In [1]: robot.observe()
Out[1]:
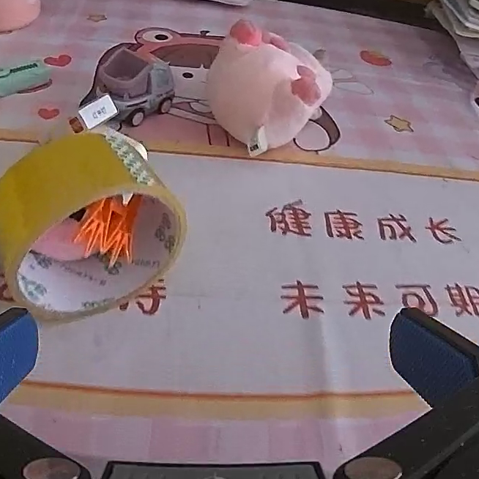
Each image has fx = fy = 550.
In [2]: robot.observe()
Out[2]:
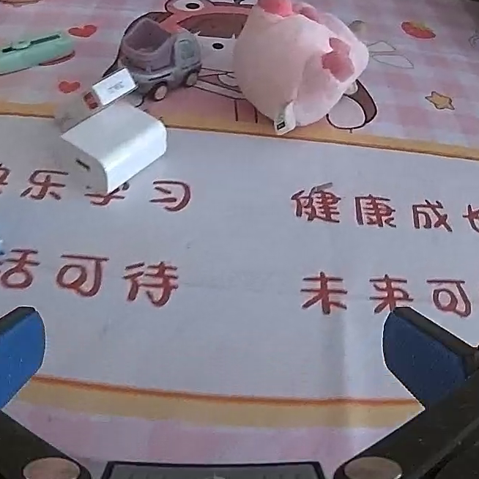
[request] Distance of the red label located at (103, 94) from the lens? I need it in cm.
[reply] 31.4cm
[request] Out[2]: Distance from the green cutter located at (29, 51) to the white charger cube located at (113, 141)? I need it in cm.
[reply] 14.9cm
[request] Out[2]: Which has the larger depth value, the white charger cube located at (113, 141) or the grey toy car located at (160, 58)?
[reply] The grey toy car
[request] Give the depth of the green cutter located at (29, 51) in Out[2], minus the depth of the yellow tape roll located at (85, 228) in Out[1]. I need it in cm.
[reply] 14.7cm
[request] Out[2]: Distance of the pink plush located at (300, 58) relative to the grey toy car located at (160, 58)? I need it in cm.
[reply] 9.8cm
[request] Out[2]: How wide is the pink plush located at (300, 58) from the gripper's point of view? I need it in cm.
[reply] 8.4cm
